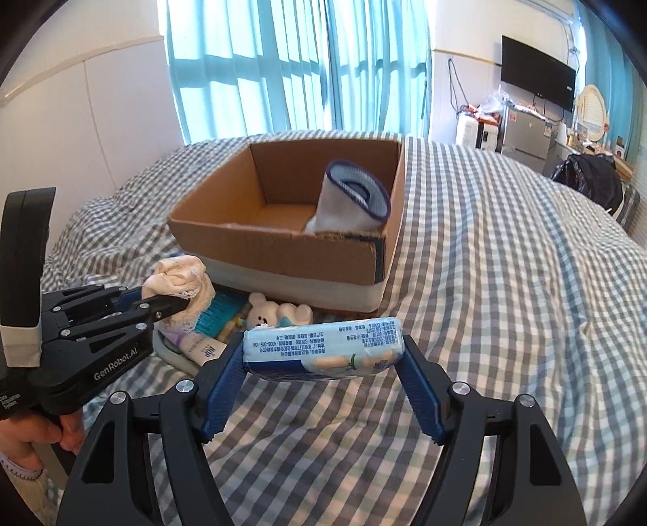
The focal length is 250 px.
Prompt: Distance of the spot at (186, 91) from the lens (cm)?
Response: about 71.0 cm

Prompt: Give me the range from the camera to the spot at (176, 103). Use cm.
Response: about 66.2 cm

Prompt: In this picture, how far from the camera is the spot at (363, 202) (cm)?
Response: about 16.8 cm

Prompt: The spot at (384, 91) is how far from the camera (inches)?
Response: about 67.9 in

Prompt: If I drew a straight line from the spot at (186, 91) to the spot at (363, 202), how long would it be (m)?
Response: about 1.061 m

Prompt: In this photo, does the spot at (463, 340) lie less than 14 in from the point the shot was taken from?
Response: yes

